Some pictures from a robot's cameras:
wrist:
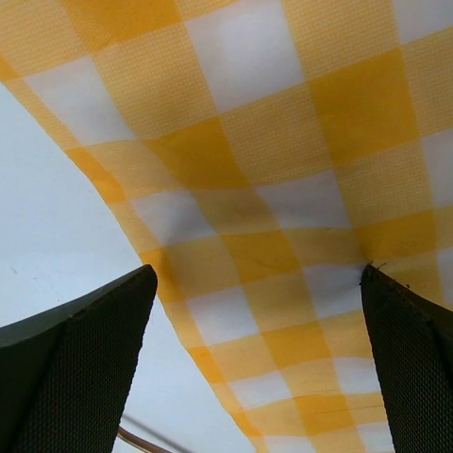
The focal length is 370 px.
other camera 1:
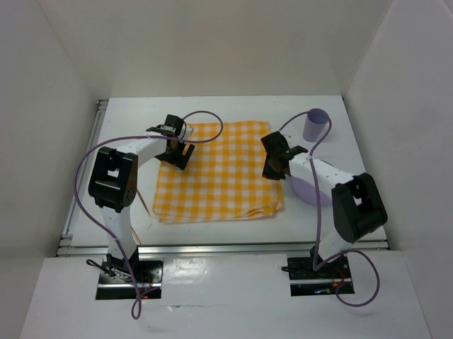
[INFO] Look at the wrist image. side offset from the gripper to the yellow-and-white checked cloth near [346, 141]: Right 3.0 cm
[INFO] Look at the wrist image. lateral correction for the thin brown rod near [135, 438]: Left
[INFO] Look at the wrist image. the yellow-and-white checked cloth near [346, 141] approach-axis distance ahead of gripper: 1.4 cm
